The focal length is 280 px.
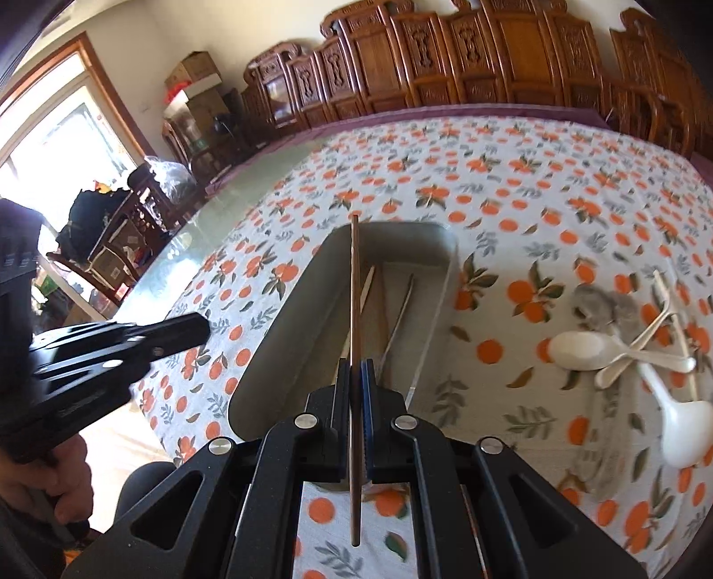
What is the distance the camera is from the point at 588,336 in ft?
0.463

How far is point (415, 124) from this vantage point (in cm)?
55.0

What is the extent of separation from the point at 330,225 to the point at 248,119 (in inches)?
72.81

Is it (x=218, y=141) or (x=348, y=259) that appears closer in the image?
(x=348, y=259)

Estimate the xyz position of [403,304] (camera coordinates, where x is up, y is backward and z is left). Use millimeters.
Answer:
(-4, -240, -42)

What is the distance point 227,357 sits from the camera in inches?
11.12

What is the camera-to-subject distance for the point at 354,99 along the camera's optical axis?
1153mm

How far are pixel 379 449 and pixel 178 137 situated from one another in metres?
2.128

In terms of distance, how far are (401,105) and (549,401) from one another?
136.9 cm

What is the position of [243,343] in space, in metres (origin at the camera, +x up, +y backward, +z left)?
(-0.048, -0.286, 0.124)

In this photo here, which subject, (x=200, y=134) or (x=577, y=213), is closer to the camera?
(x=577, y=213)

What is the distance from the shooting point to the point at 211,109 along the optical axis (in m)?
1.377

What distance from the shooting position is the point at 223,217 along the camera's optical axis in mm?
579

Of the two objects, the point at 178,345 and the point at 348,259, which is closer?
the point at 178,345

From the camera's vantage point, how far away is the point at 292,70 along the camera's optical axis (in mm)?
1164

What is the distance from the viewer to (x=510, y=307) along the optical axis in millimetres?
201

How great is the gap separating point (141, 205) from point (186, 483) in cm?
131.8

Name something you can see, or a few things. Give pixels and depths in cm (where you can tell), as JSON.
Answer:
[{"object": "large white ladle-like spoon", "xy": [684, 430]}, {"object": "grey metal tray", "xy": [285, 330], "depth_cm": 21.9}, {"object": "metal spoon", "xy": [602, 307]}, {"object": "brown chopstick", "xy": [354, 285]}]
